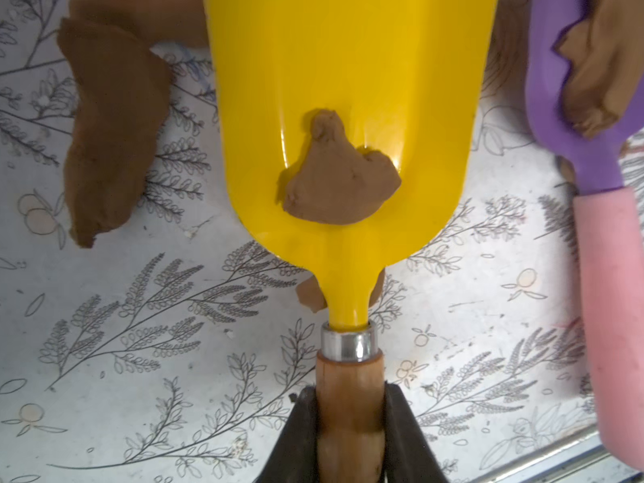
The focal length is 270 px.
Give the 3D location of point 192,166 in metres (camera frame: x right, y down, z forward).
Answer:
(-0.045, -0.025, 0.100)

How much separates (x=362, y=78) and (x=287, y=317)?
84 millimetres

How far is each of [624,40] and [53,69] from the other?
18.5cm

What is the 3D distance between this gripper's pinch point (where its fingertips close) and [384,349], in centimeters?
2.9

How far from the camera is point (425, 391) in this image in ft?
0.395

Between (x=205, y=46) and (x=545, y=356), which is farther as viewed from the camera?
(x=545, y=356)

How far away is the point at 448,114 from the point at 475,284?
0.228 feet

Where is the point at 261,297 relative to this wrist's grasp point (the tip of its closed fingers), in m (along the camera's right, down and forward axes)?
(-0.033, -0.030, 0.016)

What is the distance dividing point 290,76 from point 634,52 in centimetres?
11.4

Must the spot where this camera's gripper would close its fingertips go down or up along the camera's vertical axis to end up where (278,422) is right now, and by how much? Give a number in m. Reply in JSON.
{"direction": "down", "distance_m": 0.024}

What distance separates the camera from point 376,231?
82 millimetres

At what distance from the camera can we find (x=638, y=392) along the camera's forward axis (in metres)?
0.090

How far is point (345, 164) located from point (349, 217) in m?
0.014

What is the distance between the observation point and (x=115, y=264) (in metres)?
0.107

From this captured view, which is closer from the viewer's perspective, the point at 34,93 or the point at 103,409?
the point at 34,93

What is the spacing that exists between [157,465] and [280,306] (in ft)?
0.286

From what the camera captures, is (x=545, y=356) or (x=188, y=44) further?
(x=545, y=356)

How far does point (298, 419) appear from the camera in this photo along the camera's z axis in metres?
0.077

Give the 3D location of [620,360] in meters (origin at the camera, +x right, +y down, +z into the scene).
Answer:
(0.114, 0.043, 0.093)

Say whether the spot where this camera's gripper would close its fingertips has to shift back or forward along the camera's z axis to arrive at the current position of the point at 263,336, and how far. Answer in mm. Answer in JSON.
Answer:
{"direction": "forward", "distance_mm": 19}

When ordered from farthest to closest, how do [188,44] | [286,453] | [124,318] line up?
[124,318] > [188,44] > [286,453]

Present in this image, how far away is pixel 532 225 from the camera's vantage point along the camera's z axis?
106mm

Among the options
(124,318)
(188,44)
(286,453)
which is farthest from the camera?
(124,318)

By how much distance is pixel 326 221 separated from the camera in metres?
0.079

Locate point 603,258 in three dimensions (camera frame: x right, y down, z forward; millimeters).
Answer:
(106, 6, 93)

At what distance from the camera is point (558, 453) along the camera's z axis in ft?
0.425

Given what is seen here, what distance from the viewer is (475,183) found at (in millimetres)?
102
